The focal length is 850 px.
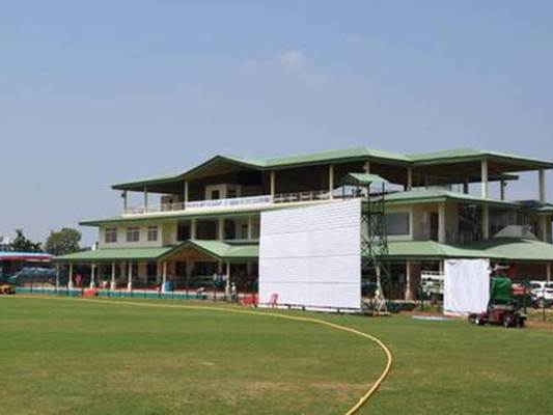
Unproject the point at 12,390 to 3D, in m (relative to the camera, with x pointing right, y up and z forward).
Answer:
(-4.31, -3.00, 13.96)

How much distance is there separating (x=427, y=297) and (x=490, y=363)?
31688 mm

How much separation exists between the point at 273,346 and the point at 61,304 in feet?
105

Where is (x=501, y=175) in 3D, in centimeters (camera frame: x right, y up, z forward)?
(1865, 262, 6962)

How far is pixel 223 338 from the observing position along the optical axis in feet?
84.0

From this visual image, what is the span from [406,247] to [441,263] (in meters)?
3.10

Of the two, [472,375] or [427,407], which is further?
[472,375]

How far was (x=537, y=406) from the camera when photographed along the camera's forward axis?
13.3 metres

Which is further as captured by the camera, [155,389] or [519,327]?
[519,327]

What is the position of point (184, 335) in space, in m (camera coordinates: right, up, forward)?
(-2.89, -4.01, 26.57)

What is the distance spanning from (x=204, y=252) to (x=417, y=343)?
44.3 meters

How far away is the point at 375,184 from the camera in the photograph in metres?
51.3

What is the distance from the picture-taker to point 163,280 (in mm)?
72955

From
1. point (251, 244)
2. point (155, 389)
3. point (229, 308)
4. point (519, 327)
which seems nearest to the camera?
point (155, 389)

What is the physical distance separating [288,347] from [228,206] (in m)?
50.9

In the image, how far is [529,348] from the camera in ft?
78.8

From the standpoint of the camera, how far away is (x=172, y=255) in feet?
238

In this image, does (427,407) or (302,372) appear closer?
(427,407)

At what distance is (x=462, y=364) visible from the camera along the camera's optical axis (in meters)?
19.1

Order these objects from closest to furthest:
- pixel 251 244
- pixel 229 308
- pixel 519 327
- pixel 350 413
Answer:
pixel 350 413 < pixel 519 327 < pixel 229 308 < pixel 251 244

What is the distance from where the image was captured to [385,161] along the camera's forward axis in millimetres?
64311

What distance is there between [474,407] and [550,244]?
169 ft

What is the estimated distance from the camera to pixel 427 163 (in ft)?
213
